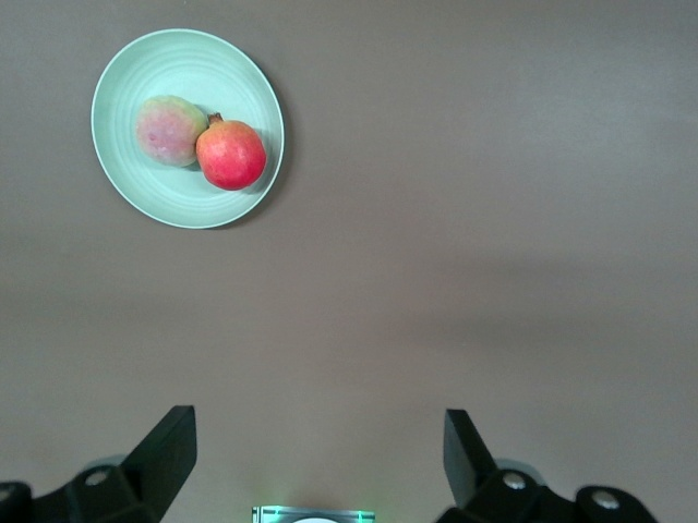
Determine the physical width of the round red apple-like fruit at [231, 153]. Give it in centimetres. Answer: 7.7
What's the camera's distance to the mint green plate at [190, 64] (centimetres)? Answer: 49.7
